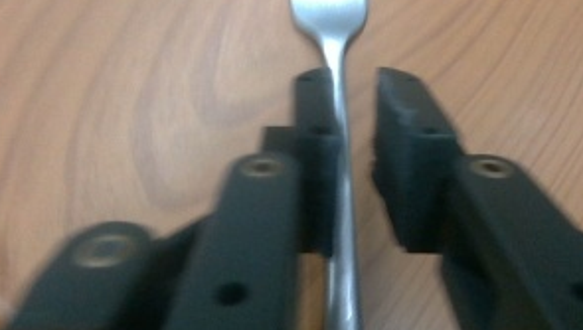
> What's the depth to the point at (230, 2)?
Approx. 12.8 centimetres.
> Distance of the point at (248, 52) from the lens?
Approx. 12.7 centimetres.
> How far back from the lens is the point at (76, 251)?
Approx. 6.4 centimetres.
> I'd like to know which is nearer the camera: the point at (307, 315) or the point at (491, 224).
The point at (491, 224).
